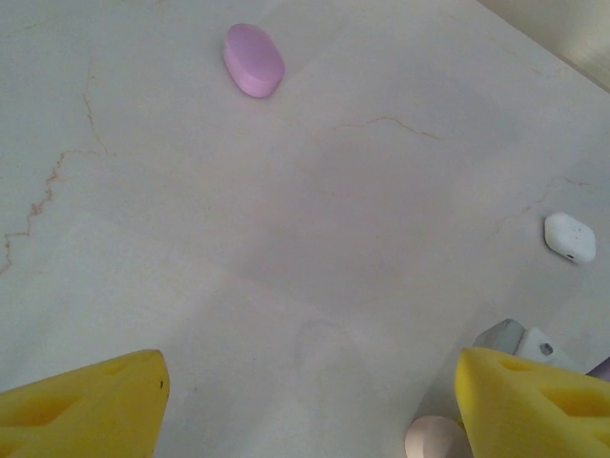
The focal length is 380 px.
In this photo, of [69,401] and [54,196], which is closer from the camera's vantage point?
[69,401]

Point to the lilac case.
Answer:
(254, 59)

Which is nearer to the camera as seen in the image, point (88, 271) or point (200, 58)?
point (88, 271)

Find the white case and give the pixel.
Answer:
[570,237]

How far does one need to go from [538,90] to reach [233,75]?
0.42 metres

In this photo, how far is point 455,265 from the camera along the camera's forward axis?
33.2 centimetres

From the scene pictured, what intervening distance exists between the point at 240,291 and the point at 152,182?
0.10 metres

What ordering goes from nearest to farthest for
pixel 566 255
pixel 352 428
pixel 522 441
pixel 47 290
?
1. pixel 522 441
2. pixel 47 290
3. pixel 352 428
4. pixel 566 255

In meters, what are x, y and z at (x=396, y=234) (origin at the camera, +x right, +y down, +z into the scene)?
(0.077, 0.005, 0.319)

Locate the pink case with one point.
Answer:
[434, 439]

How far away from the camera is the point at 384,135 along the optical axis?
1.165 feet

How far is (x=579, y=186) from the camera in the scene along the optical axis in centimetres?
45.2

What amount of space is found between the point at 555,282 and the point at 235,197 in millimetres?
328

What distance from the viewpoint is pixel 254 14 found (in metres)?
0.35

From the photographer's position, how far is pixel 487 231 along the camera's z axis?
0.36m

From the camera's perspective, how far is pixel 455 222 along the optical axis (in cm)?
35.1

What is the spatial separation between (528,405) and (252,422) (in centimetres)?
19.9

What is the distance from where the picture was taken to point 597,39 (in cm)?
54.0

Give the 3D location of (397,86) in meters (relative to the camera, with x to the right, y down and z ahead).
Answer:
(0.096, -0.148, 0.388)

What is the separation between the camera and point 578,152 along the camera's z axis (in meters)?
0.48
